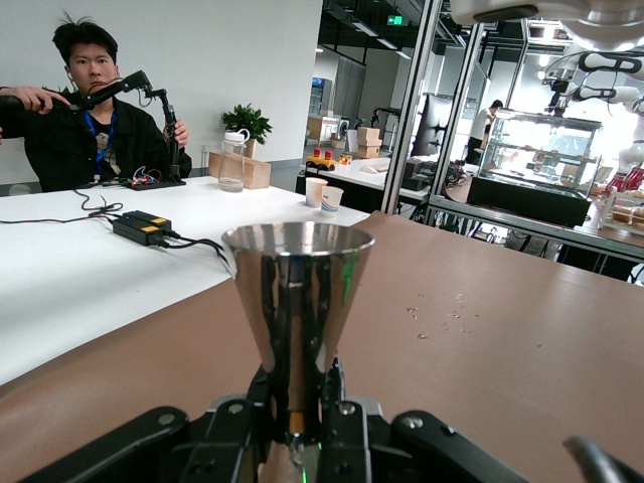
Guess how far the metal cup at pixel (298, 302) is from the lens.
Answer:
10.2 centimeters.
Which one is farther, camera-wise: the spot at (449, 249) or the spot at (253, 424)?
Answer:
The spot at (449, 249).
Find the depth of the spot at (579, 237).
Answer:
156.1 centimeters.
